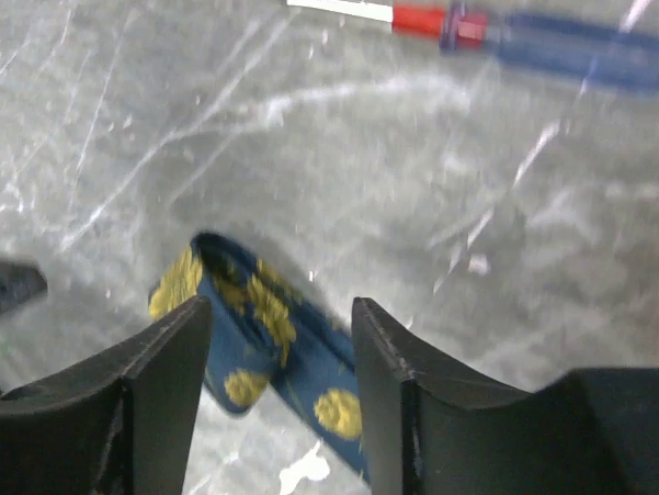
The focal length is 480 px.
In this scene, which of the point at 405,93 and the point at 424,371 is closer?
the point at 424,371

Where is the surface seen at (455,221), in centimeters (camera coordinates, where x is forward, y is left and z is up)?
(20.7, -5.3, 1.1)

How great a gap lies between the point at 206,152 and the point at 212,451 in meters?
0.162

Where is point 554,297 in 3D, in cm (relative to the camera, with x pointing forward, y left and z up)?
(19.5, -8.9, -2.0)

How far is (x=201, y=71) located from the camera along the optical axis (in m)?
0.249

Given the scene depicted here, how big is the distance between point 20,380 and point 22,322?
0.040 m

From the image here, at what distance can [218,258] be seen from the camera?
0.743ft

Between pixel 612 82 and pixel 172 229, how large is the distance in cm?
21.2

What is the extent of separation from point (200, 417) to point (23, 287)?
4.59 inches

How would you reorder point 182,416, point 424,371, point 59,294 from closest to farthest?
point 424,371 < point 182,416 < point 59,294

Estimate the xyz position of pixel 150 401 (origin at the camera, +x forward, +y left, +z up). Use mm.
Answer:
(85, 33, -28)

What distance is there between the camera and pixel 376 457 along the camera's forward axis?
0.098 m

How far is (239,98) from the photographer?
242 mm

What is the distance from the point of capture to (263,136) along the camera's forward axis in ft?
0.779

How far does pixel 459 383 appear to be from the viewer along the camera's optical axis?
7.9cm

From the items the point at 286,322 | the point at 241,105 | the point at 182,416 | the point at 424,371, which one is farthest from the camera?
the point at 241,105

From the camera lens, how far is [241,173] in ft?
0.796

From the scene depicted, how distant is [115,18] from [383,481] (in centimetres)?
28.6

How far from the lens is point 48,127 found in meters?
0.290

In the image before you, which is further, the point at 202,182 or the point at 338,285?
the point at 202,182

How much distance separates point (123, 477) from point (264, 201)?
6.94 inches

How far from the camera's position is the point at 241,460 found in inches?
9.75
